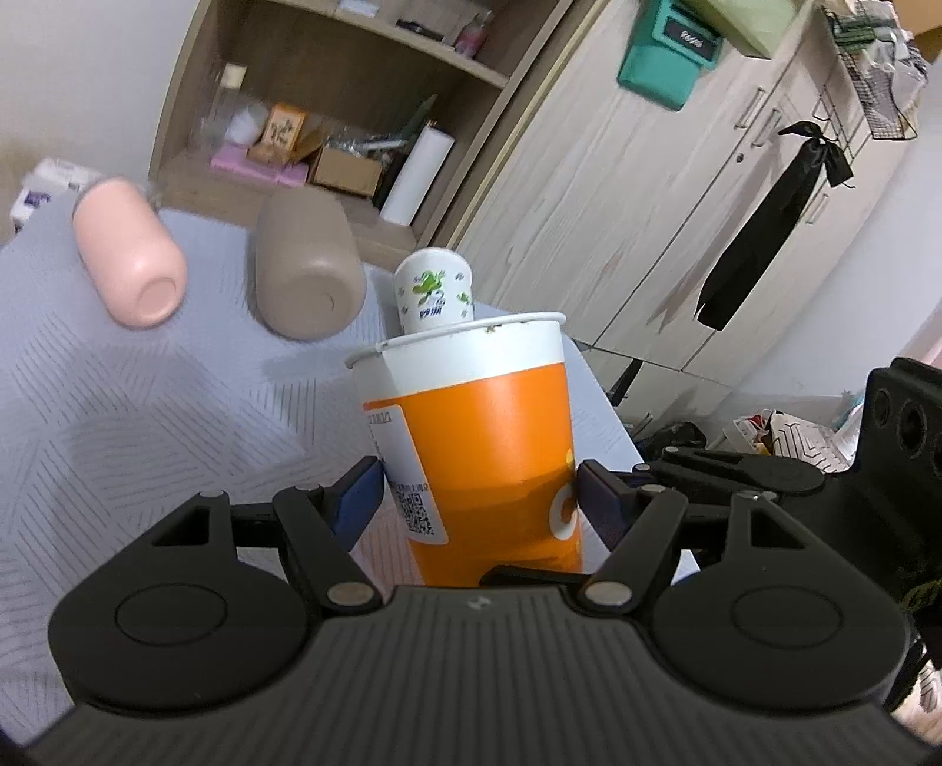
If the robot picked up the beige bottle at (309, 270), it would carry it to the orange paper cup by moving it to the right in the frame.
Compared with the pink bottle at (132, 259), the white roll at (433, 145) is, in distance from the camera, farther.
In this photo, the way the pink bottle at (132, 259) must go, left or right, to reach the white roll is right.
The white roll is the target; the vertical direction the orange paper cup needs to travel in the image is up.
